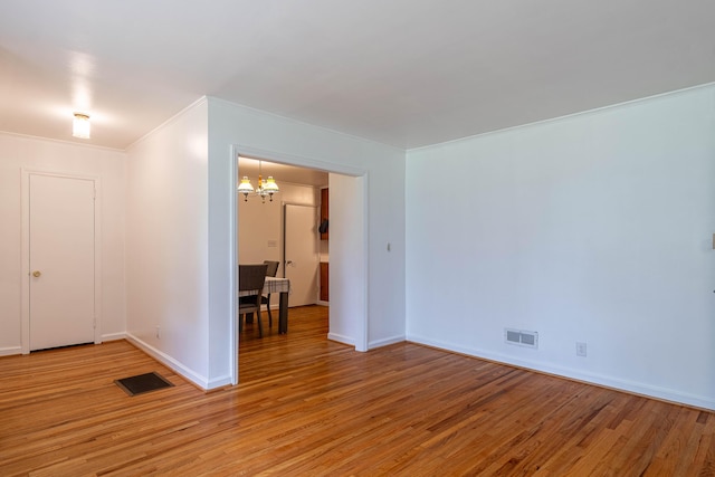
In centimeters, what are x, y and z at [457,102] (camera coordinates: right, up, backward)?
(88, 120, -347)

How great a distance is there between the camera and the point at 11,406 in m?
3.09

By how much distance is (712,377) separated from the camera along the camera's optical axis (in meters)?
3.04

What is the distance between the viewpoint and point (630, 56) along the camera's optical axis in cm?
263

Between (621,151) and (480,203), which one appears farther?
(480,203)

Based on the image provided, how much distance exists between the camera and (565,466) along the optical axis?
2277 mm

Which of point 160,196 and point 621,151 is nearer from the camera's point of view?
point 621,151

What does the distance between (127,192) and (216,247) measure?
2636mm

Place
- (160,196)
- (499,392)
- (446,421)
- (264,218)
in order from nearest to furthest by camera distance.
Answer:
(446,421) < (499,392) < (160,196) < (264,218)

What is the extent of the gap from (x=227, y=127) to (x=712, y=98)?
3.92m

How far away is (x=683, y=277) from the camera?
318cm

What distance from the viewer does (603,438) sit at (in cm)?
261

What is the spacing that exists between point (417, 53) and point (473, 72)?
0.53 metres

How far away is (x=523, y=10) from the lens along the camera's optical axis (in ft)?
6.97

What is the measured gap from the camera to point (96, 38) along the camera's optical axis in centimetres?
242

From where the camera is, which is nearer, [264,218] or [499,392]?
[499,392]

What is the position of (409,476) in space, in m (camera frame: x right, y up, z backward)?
(0.29, -1.31, -2.17)

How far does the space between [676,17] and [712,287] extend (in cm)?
207

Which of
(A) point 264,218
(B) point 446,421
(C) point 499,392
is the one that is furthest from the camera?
(A) point 264,218

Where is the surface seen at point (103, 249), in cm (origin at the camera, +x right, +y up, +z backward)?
(-329, -14, -512)

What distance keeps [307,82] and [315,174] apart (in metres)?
4.04

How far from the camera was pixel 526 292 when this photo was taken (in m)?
4.07

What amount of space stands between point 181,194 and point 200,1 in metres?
2.11
